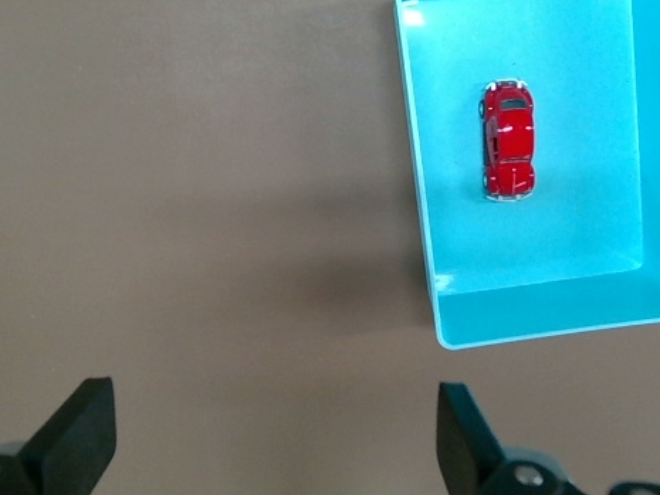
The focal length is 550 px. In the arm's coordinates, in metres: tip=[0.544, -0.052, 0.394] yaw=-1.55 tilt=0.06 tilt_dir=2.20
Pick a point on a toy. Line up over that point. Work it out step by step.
Toy: pixel (507, 105)
Going straight down, the gripper lands at: (320, 197)
Error right in the picture ≈ 0.172 m
Error up in the picture ≈ 0.088 m
Picture right, in the arm's axes = (cos(yaw), sin(yaw)) = (cos(-1.55), sin(-1.55)) = (0.021, -1.000)
Picture up, in the arm's axes = (-sin(yaw), cos(yaw)) = (1.000, 0.021)
Move = error right × picture right + error up × picture up = 0.172 × (0.021, -1.000) + 0.088 × (1.000, 0.021) = (0.092, -0.170) m
New position = tip + move = (0.544, -0.052) + (0.092, -0.170) = (0.636, -0.222) m
Length of the move = √(0.092² + (-0.170)²) = 0.193 m
Lined up already (within 0.02 m)? 0.193 ≥ 0.02, so no
